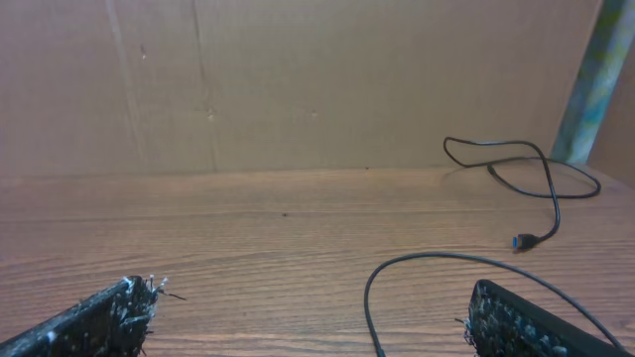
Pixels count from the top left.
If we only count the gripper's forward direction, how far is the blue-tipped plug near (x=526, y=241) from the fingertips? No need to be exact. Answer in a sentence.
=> The forward distance from the fingertips along the approach axis to the blue-tipped plug near (x=526, y=241) is 0.26 m.
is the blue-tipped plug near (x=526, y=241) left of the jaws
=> No.
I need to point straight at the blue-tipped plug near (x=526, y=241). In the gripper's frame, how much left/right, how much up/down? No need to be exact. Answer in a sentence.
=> To center the blue-tipped plug near (x=526, y=241) on the tool axis, the gripper moves 0.27 m to the right and 0.17 m down.
